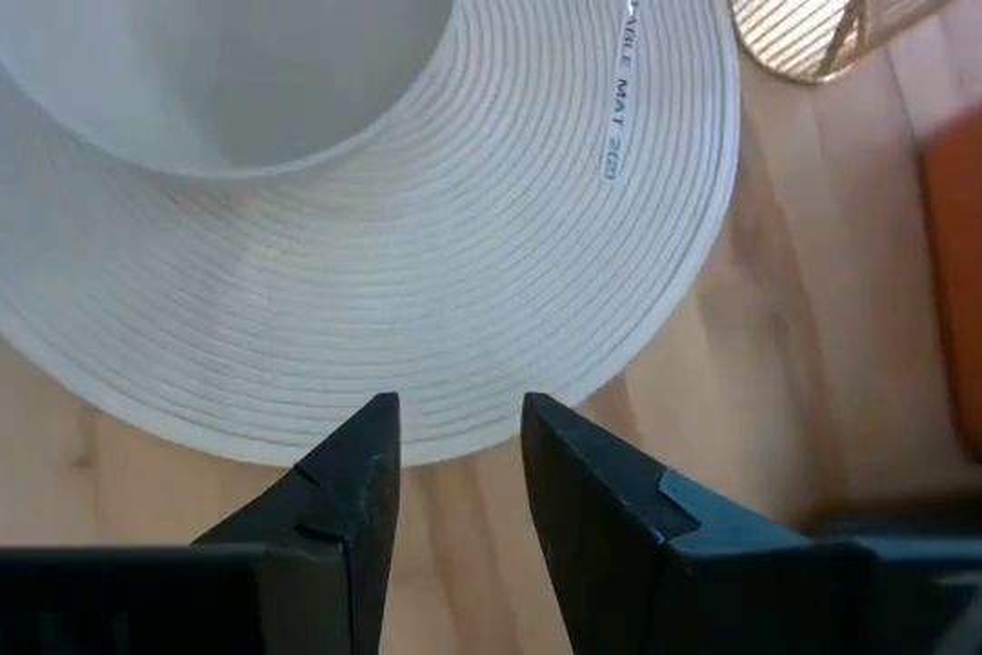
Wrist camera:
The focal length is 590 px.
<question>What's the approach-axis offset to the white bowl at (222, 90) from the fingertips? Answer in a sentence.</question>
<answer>Counting only the direction the gripper points, the white bowl at (222, 90) is ahead of the jaw tips by 16.8 centimeters.</answer>
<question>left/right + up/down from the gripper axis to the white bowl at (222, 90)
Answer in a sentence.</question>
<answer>Aligning the claw with the white bowl at (222, 90) in the tool frame takes 9.2 centimeters to the left and 6.3 centimeters up.</answer>
